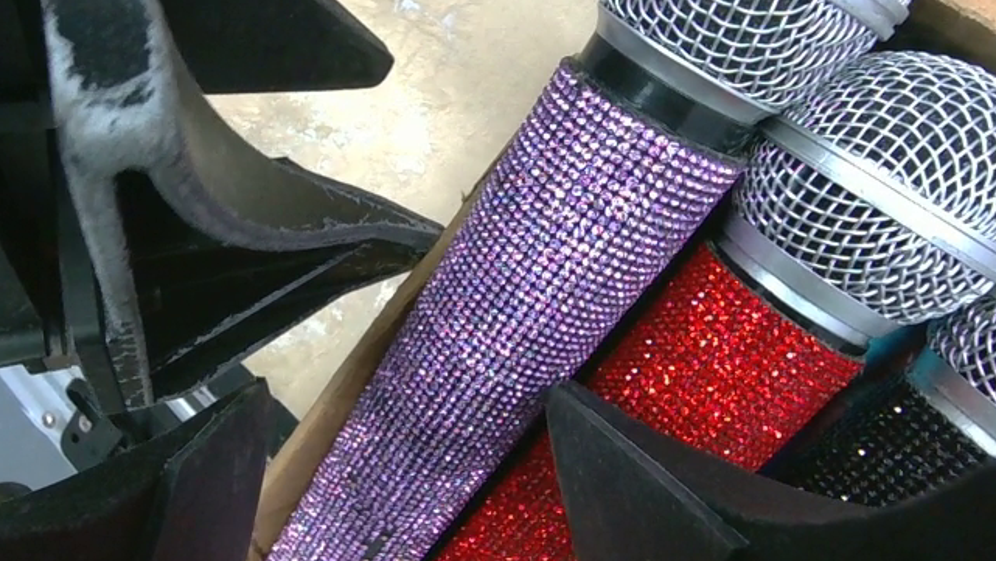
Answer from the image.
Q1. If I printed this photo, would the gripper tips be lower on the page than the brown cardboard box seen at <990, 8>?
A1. yes

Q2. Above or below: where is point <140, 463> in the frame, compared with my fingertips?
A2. below

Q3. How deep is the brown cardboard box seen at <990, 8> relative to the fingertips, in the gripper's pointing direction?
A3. ~2.3 cm

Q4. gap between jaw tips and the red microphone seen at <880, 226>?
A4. ~9.4 cm

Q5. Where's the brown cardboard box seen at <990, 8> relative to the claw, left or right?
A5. right

